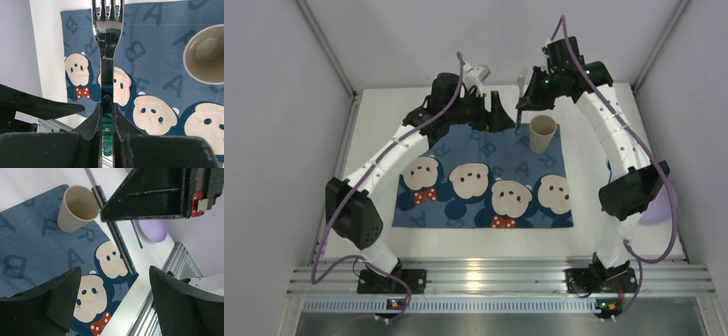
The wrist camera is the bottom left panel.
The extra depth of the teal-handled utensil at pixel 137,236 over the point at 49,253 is 208 mm.
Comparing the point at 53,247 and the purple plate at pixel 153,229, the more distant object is the purple plate at pixel 153,229.
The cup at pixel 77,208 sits 382 mm from the camera.
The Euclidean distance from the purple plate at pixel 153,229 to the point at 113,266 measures 294 mm.
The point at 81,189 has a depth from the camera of 322 mm.
